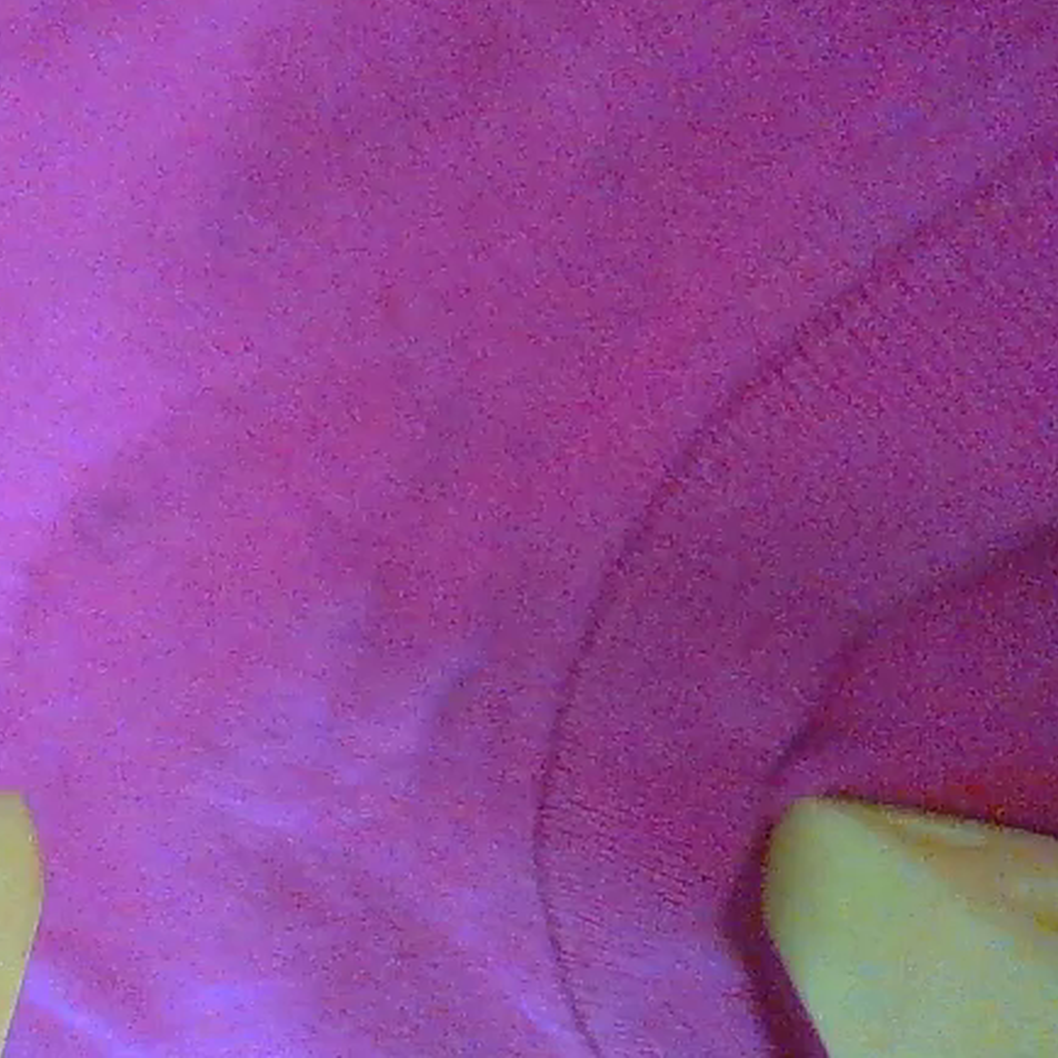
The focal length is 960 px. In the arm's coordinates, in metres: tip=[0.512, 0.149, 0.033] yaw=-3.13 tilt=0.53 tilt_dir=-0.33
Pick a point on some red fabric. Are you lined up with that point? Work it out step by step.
Red fabric: at (418, 405)
Spot straight below the gripper: (479, 760)
Error right in the picture ≈ -0.007 m
Error up in the picture ≈ 0.040 m
Picture right, in the arm's axes = (cos(yaw), sin(yaw)) = (cos(-3.13), sin(-3.13)) = (-1.000, -0.012)
Picture up, in the arm's axes = (-sin(yaw), cos(yaw)) = (0.012, -1.000)
Move = error right · picture right + error up · picture up = -0.007 · (-1.000, -0.012) + 0.040 · (0.012, -1.000) = (0.007, -0.040) m
New position = tip + move = (0.512, 0.149) + (0.007, -0.040) = (0.519, 0.109) m
Length of the move = √(0.007² + (-0.040)²) = 0.041 m
Lined up (within 0.02 m)? 0.041 ≥ 0.02, so no
